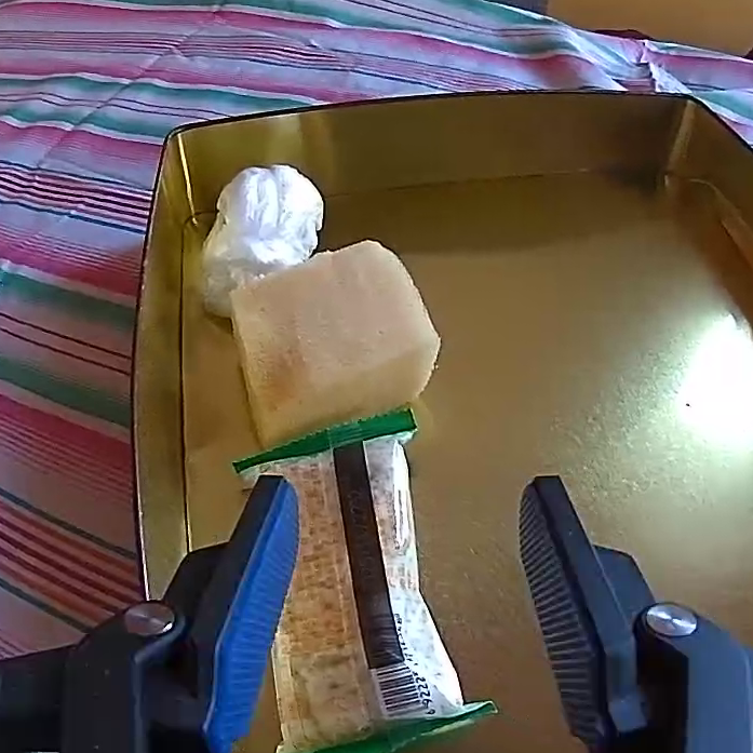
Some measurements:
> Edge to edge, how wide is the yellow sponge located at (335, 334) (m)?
About 0.065 meters across.
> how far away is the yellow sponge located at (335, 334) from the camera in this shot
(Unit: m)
Looks like 0.223 meters.
